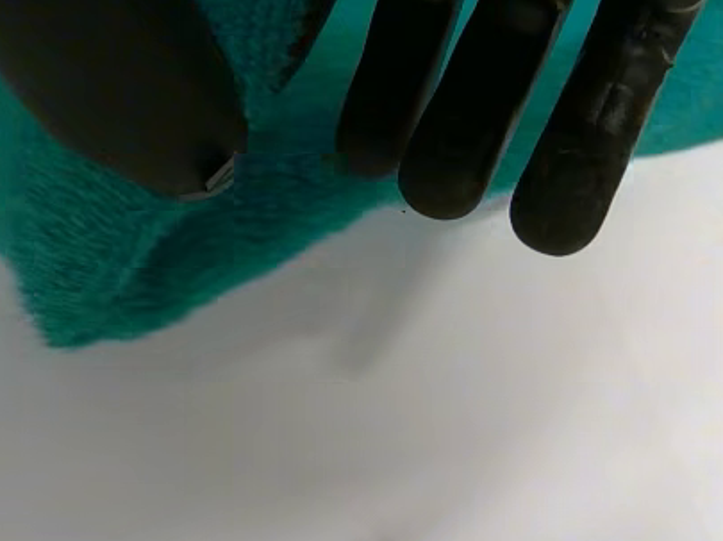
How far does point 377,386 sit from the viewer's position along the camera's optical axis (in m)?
0.198

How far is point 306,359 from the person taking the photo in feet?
0.627

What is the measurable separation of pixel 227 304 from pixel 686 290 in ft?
0.556

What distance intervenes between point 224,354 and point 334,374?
3.1cm

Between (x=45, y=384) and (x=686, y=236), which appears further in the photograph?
(x=686, y=236)

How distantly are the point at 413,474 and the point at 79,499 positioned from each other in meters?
0.086

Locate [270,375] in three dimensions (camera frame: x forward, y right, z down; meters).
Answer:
(0.186, -0.024, 0.028)

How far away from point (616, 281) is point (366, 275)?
96 millimetres

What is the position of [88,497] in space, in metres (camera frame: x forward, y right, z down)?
(0.163, -0.063, 0.052)

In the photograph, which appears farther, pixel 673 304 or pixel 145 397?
pixel 673 304

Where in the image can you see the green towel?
[136,240]

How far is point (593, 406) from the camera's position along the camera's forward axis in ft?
0.753

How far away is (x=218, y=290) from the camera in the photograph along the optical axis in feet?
0.606

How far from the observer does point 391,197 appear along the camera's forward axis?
211 mm

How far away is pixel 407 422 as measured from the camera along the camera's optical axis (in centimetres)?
20.0

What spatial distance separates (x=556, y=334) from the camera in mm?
228

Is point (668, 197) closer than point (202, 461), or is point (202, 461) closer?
point (202, 461)

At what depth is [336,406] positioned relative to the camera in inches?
7.57
